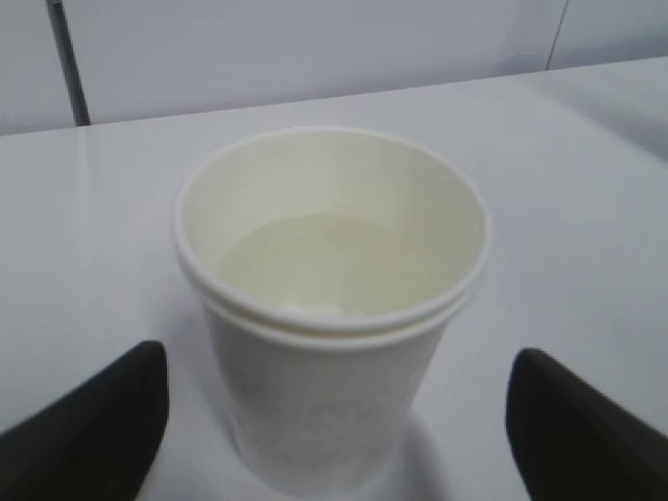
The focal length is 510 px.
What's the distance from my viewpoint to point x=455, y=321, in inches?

8.0 inches

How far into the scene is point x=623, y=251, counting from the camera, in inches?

9.9 inches

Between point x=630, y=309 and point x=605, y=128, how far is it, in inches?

7.5 inches

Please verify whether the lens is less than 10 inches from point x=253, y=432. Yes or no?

Yes

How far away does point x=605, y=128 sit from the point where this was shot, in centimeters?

36.2 centimeters

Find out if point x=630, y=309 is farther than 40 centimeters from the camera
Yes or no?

No

